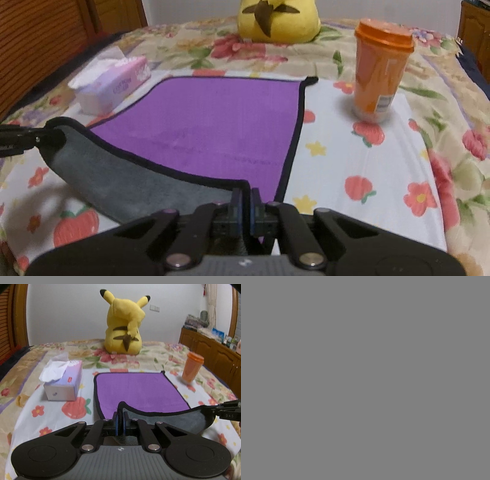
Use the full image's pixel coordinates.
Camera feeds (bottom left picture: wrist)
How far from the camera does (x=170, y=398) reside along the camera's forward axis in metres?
0.349

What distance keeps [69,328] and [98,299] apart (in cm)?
58.4

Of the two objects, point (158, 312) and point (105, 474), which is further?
point (158, 312)

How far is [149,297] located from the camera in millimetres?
613

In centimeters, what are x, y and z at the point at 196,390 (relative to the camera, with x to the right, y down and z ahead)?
(32.5, 1.1, 41.4)

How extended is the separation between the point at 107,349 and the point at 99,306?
1081mm

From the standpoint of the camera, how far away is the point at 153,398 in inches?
13.21

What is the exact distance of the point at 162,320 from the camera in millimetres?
1493

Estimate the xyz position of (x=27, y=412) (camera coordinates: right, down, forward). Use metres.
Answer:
(-0.267, 0.067, 0.225)

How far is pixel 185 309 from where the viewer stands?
4.469 feet

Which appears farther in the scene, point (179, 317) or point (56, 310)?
point (179, 317)

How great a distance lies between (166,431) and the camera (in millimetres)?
76

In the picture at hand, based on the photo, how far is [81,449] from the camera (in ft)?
0.185

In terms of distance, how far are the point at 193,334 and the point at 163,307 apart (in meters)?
0.650

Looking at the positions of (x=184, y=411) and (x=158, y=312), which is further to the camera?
(x=158, y=312)

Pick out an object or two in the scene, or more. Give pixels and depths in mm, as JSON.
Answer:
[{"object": "wooden cabinet", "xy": [210, 352], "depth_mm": 1098}, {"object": "yellow plush toy", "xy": [124, 327], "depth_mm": 584}, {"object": "tissue box", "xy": [63, 382], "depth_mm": 263}, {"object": "purple towel", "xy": [140, 389], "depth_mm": 367}]

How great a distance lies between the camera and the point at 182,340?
1664mm

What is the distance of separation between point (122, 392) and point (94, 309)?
1.482 metres
